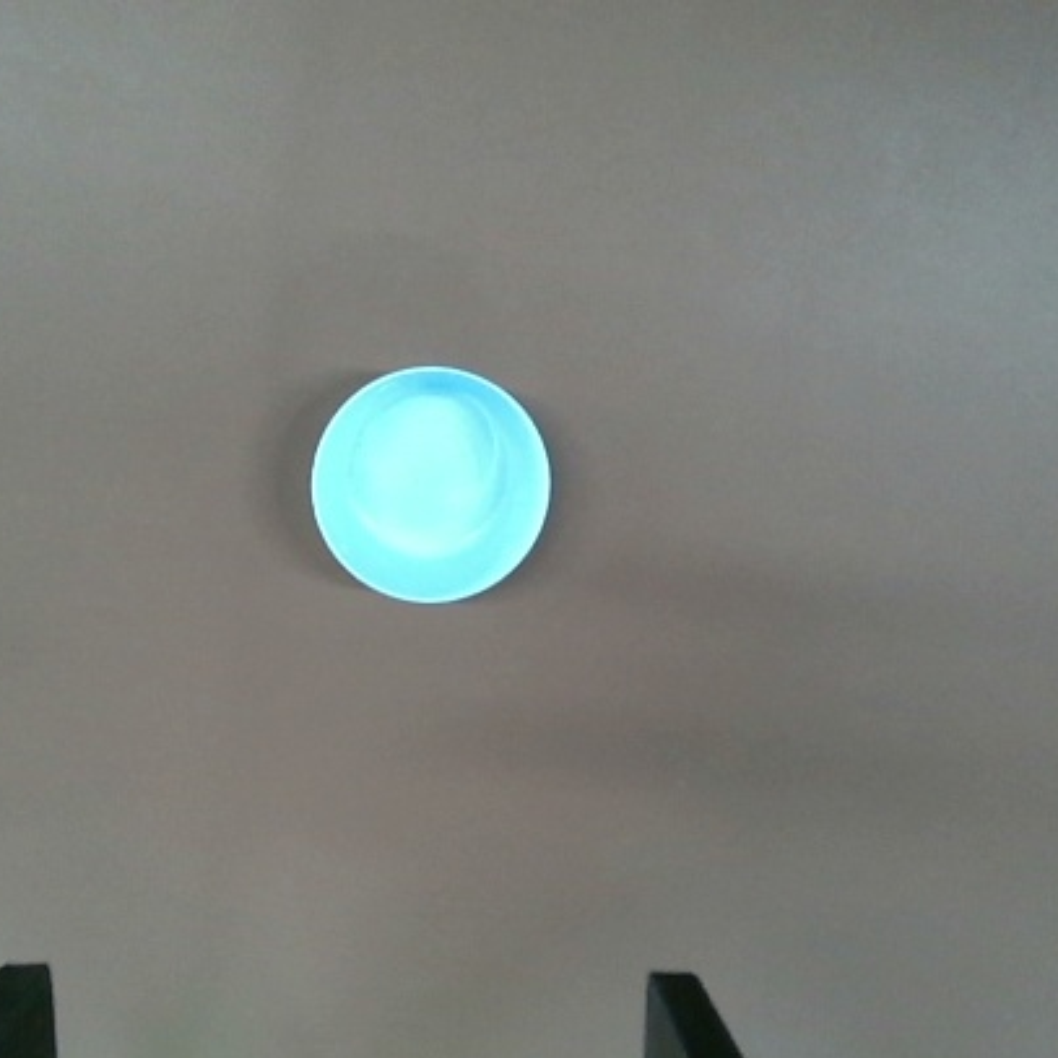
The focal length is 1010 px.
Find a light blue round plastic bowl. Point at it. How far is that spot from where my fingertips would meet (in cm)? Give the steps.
Where the fingertips would meet: at (358, 994), depth: about 16.4 cm
Light blue round plastic bowl: at (432, 469), depth: about 54.4 cm
Forward = object depth - fingertip depth = 54.4 - 16.4 = 38.0 cm
Right of the fingertips: about 1.5 cm
Down from the fingertips: about -14.5 cm
Distance = sqrt(forward^2 + right^2 + down^2) = sqrt(38.0^2 + 1.5^2 + (-14.5)^2) = 40.7 cm
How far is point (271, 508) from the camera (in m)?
0.55
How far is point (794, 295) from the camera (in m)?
0.52
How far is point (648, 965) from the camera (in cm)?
65.6
